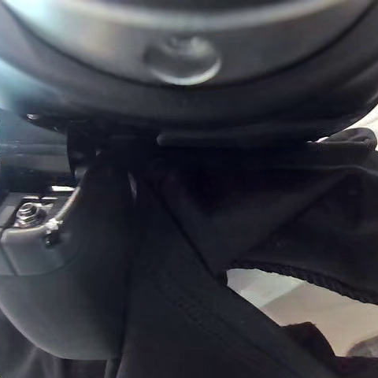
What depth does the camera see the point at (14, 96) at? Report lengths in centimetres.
The z-distance from the camera to the point at (14, 96) is 5.1 centimetres.
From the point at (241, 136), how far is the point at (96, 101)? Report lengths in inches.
The distance separating the point at (241, 136) and the point at (96, 101) is roughly 1.6 inches.
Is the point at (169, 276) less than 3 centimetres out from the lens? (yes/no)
No.
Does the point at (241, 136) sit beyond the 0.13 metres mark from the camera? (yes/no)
No.
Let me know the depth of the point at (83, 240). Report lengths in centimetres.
Seen from the camera, the point at (83, 240) lies at a depth of 5.2 centimetres.
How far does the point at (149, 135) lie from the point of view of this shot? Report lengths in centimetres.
Along the camera's viewing axis, the point at (149, 135) is 6.8 centimetres out.
